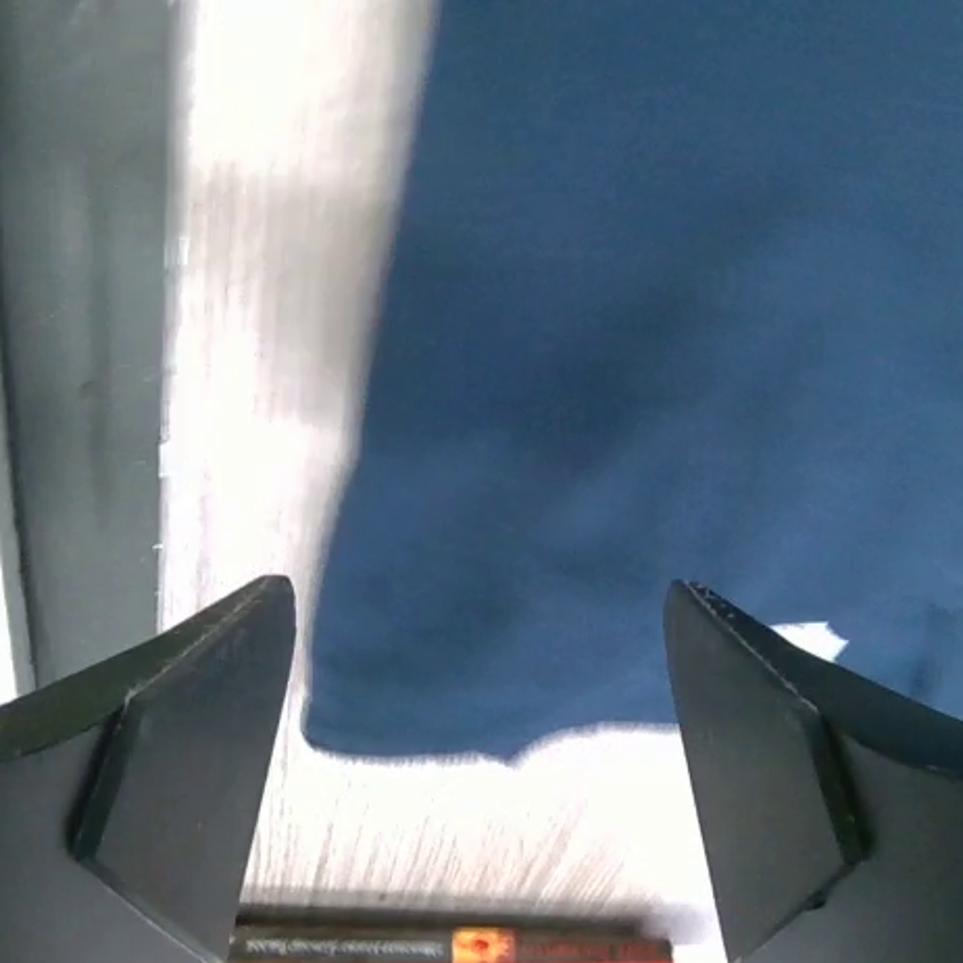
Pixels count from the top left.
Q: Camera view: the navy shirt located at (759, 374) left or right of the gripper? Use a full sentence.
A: For alignment with the navy shirt located at (759, 374), the direction of travel is right.
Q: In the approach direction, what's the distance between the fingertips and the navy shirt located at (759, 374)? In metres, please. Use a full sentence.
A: Measured along the approach axis, the fingertips are short of the navy shirt located at (759, 374) by 0.063 metres.
